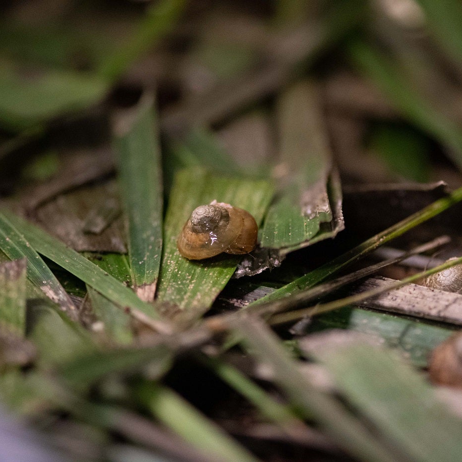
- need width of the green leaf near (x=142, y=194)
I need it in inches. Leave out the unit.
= 0.3
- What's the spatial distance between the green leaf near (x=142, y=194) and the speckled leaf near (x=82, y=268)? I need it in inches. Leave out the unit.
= 1.0
